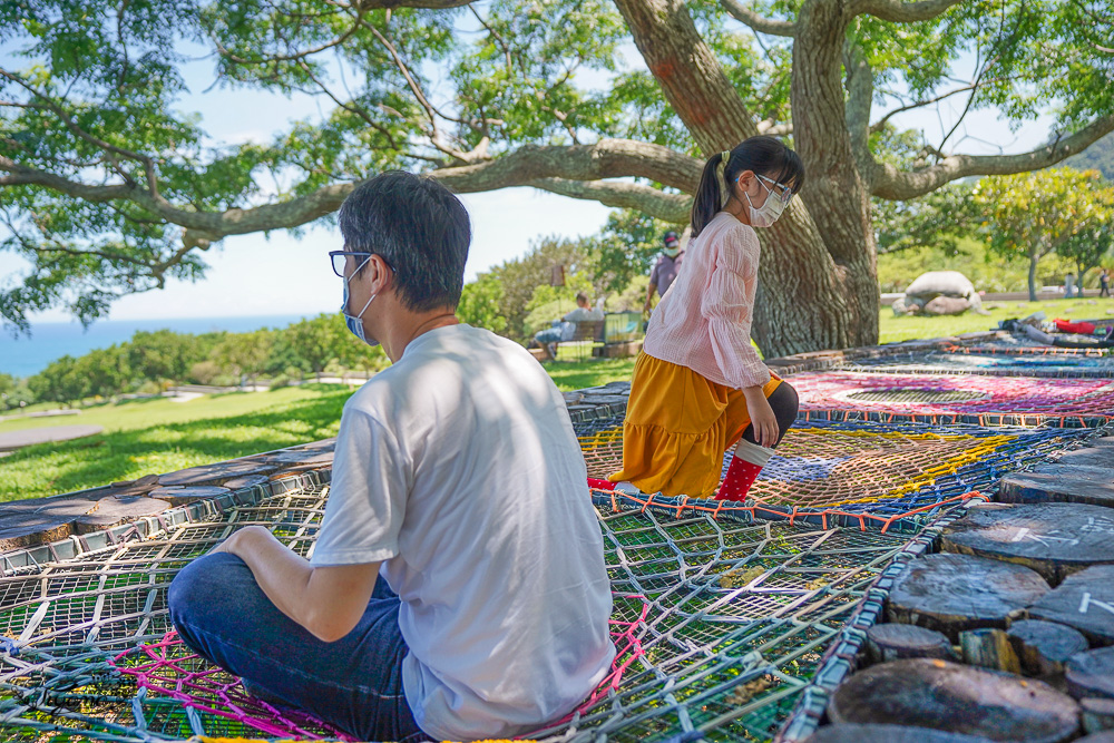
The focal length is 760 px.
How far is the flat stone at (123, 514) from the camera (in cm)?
271.2
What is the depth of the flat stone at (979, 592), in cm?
132.5
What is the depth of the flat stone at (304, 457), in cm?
358.4
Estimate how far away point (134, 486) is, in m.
3.14
